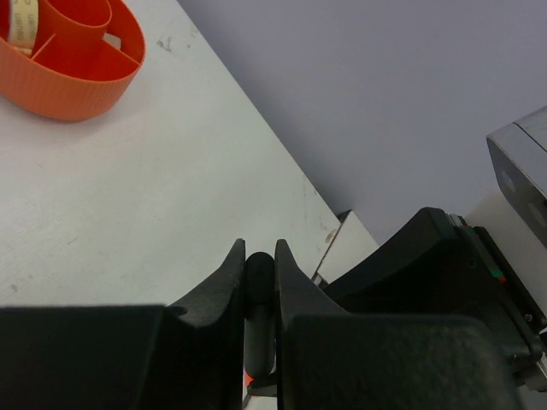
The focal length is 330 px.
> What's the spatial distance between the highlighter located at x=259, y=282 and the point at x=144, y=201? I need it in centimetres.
A straight line from the highlighter located at x=259, y=282 to the point at x=144, y=201 would be 33.8 centimeters long.
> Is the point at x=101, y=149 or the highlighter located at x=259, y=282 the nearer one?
Between the highlighter located at x=259, y=282 and the point at x=101, y=149, the nearer to the camera turns out to be the highlighter located at x=259, y=282.
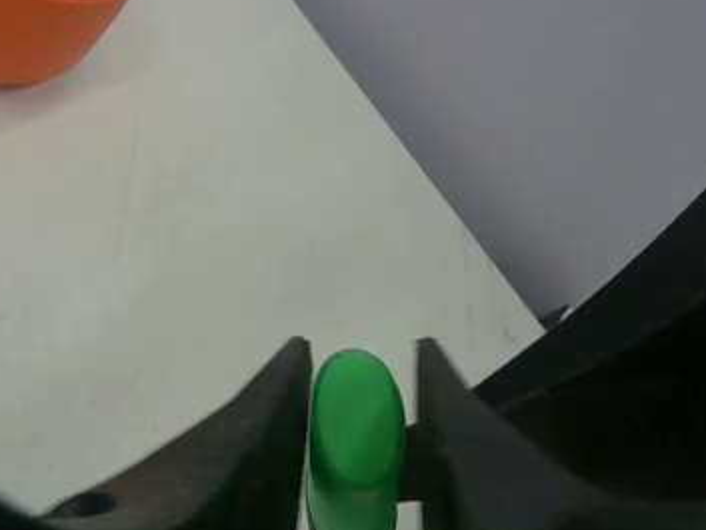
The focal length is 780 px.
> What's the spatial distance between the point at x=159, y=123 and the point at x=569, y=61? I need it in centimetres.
A straight line from the point at x=159, y=123 to the point at x=569, y=61 would be 33.8 centimeters long.
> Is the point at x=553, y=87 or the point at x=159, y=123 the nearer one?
Between the point at x=159, y=123 and the point at x=553, y=87, the nearer to the camera turns out to be the point at x=159, y=123.
